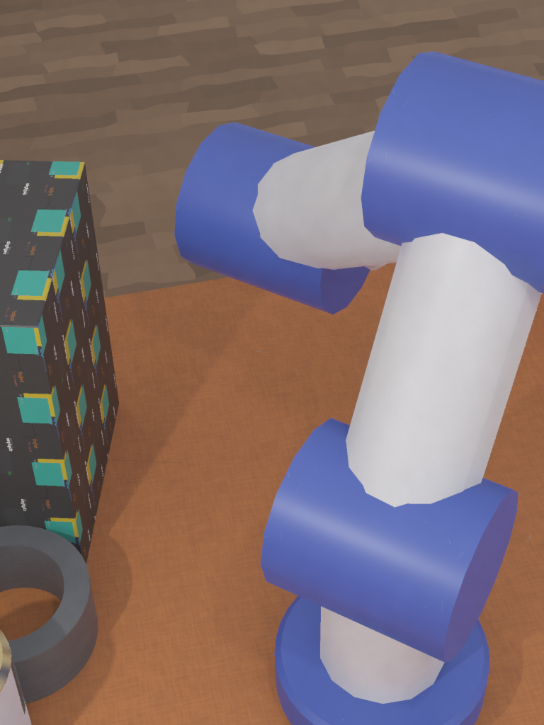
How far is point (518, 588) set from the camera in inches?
34.96

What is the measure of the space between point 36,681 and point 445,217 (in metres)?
0.400

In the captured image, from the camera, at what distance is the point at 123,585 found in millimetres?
895

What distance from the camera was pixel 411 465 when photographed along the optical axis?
2.241ft

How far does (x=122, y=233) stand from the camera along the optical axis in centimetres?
243.8

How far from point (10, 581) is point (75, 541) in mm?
54

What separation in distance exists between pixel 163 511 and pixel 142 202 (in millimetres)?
1628

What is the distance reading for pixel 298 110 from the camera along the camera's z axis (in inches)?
107.26

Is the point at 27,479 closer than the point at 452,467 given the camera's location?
No

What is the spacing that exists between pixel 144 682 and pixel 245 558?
11.8 cm

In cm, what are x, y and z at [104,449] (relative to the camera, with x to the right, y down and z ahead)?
(-12.5, 6.5, 96.3)

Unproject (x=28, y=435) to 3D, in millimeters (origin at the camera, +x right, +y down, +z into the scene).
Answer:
(-152, 45, 808)

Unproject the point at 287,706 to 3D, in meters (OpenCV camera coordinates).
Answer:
(0.010, 0.215, 0.806)

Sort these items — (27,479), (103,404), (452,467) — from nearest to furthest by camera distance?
(452,467), (27,479), (103,404)

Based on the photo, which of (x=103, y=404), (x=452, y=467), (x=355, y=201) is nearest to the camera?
(x=452, y=467)

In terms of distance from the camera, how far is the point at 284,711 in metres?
0.818

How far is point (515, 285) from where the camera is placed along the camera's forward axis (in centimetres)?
66.0

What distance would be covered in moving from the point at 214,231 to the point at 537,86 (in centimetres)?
27.8

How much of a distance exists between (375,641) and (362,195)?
10.17 inches

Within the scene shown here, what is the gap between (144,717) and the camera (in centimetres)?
82.2

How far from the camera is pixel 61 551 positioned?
856 millimetres

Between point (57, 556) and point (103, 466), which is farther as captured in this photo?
point (103, 466)
